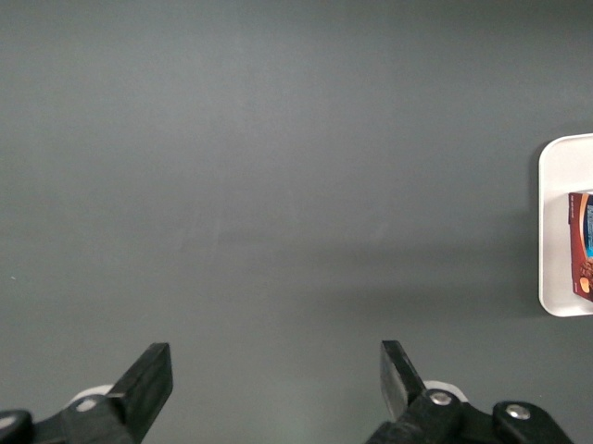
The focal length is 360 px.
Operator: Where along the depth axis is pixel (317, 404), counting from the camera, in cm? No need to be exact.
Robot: 57 cm
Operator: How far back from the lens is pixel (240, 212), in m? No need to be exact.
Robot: 0.51 m
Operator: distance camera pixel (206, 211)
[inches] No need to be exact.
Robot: 20 in
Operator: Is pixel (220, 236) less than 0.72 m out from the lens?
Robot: Yes
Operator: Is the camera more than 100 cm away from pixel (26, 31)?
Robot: No
